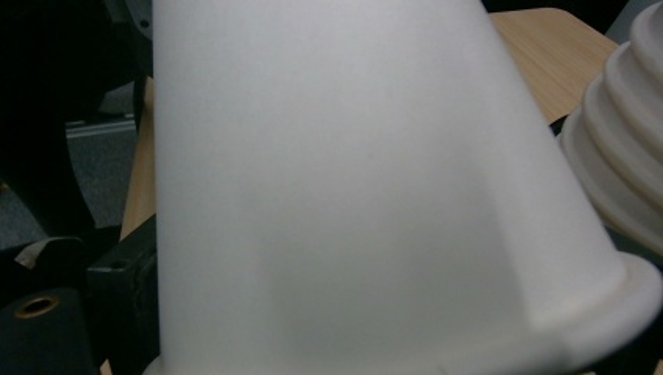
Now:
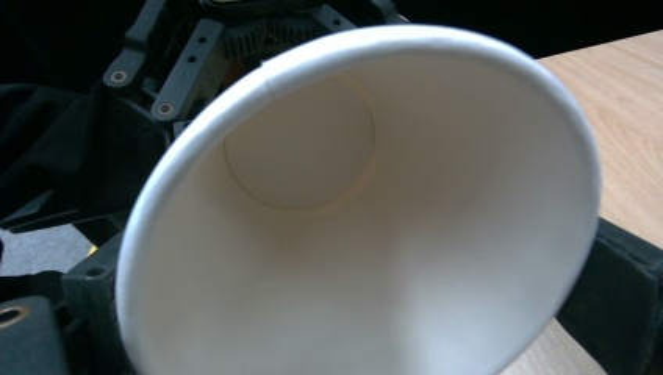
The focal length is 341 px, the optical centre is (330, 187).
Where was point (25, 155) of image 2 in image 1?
out of view
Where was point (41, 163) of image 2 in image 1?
out of view
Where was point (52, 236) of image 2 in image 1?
out of view
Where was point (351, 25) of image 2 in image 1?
out of view
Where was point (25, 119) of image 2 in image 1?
out of view
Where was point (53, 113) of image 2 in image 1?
out of view
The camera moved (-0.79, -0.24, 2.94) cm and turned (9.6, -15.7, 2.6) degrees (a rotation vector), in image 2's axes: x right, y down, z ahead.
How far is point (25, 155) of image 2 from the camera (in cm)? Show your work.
Match in image 1: out of view, so can't triangulate
Depth ≈ 31.1 cm
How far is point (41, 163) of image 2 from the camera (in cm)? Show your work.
Match in image 1: out of view, so can't triangulate
Depth ≈ 31.3 cm
